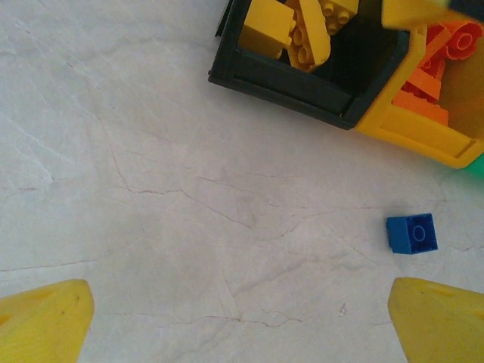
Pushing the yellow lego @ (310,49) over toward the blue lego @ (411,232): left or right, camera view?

right

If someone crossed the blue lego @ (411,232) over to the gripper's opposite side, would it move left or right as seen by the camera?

left

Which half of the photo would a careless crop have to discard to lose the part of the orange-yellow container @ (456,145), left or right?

right

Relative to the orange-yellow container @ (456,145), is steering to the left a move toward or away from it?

away from

